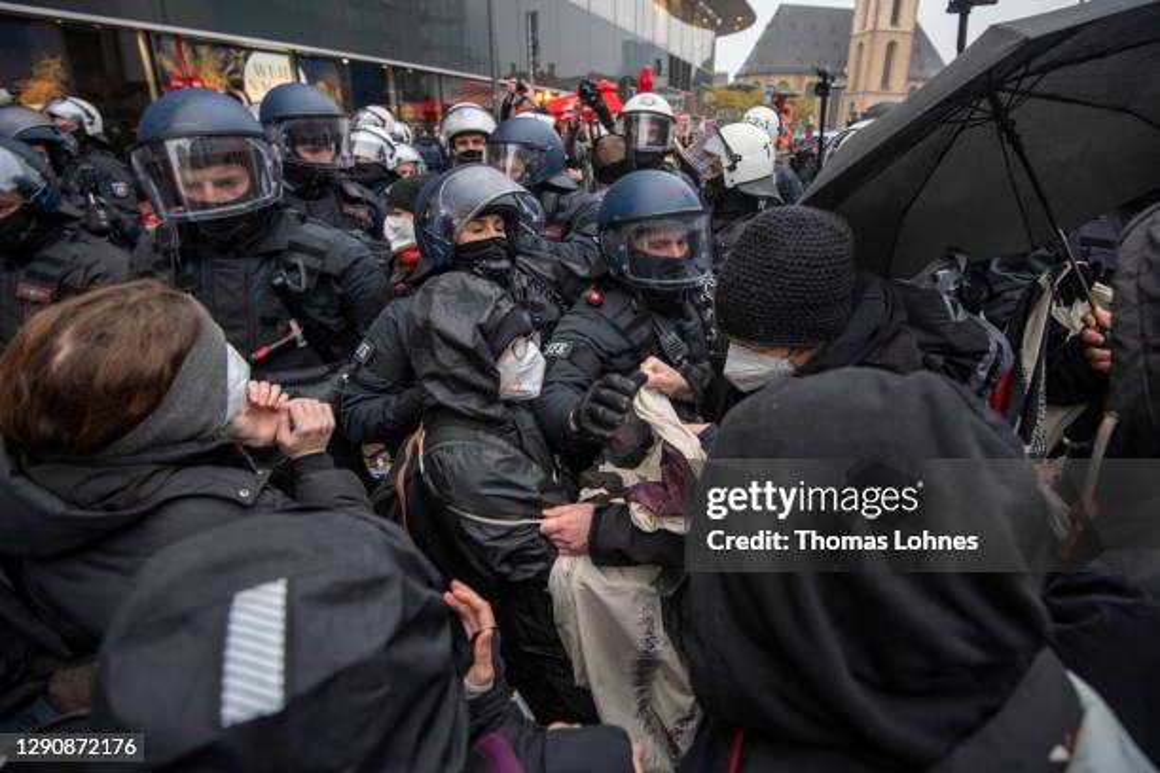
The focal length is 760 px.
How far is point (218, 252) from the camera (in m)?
1.773
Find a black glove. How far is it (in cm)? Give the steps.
Pixel: (607, 404)
Edges: (579, 432), (639, 372)
Size in the image = sqrt((639 - 579)**2 + (432 - 372)**2) = 85 px
Physical size ~ 14.2 cm
Depth = focal length * physical size / size in the image = 760 * 14.2 / 85 = 127.0 cm
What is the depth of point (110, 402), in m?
0.903
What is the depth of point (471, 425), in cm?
129.5
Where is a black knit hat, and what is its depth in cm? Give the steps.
Pixel: (787, 279)
Edges: (740, 338), (838, 216)
Size in the image = sqrt((838 - 740)**2 + (338 - 216)**2) = 156 px
Physical size ~ 23.0 cm
Depth = focal length * physical size / size in the image = 760 * 23.0 / 156 = 112.1 cm
